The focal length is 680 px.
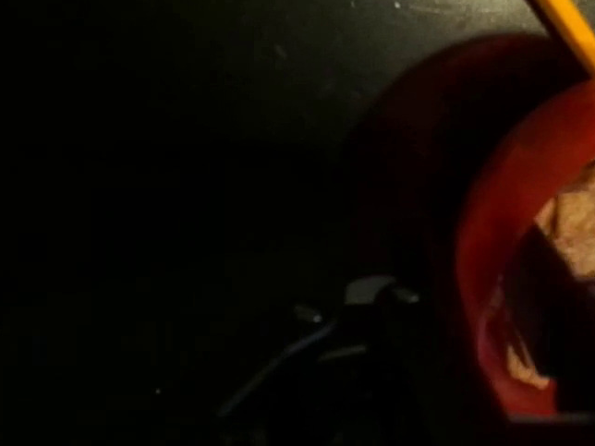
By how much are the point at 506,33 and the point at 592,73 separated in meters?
0.029

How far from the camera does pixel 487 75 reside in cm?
19.0

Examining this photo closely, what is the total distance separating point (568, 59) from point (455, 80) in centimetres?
3.7

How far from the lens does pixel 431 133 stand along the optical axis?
7.60 inches

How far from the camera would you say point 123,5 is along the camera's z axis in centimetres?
15.8

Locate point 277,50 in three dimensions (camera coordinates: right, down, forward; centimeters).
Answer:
(-0.5, -4.4, 17.2)

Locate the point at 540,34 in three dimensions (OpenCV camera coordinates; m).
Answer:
(0.070, -0.055, 0.189)

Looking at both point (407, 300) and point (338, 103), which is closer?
point (407, 300)

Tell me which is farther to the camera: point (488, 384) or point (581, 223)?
point (581, 223)

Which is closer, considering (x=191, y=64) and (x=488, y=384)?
(x=488, y=384)

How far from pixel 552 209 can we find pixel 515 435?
10.2cm

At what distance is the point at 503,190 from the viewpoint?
0.162 metres

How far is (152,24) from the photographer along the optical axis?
0.530 feet

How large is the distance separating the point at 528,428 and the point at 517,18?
0.131m

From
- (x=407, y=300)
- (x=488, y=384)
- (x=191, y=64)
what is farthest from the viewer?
(x=191, y=64)

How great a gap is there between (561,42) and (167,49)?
0.111 m

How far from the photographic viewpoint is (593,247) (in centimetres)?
18.0

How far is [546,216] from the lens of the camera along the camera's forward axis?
0.174m

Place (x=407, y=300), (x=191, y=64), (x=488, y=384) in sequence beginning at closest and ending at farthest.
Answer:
(x=488, y=384), (x=407, y=300), (x=191, y=64)

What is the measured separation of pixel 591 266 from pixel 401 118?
0.218 feet

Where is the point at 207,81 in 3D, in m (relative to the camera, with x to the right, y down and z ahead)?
(-0.022, -0.036, 0.170)

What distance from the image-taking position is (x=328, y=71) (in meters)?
0.177

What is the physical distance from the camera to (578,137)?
155mm
